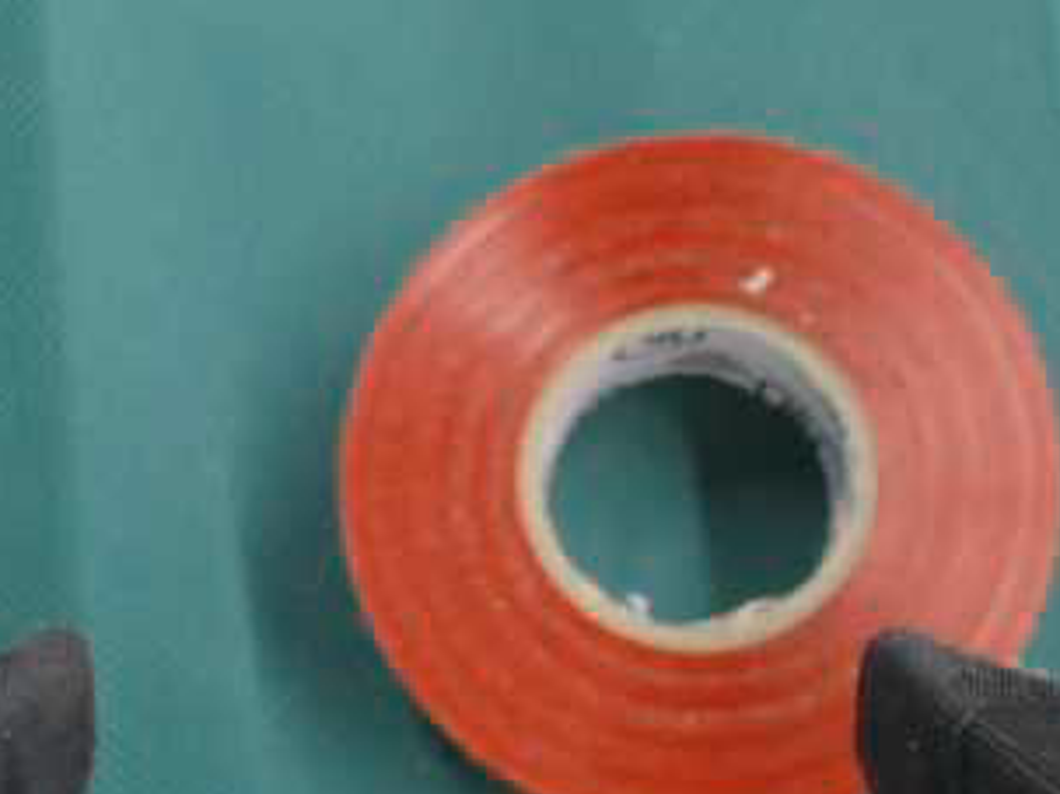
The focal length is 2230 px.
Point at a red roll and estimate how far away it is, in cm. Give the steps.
Pixel: (760, 264)
Edges: (431, 718), (958, 238)
Apparent size = sqrt((958 - 431)^2 + (718 - 238)^2) = 713 px
Real size ≈ 7.4 cm
Depth = focal length * real size / apparent size = 2230 * 7.4 / 713 = 23.1 cm
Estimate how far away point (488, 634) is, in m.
0.226
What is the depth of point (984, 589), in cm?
22.3
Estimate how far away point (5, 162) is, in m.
0.256
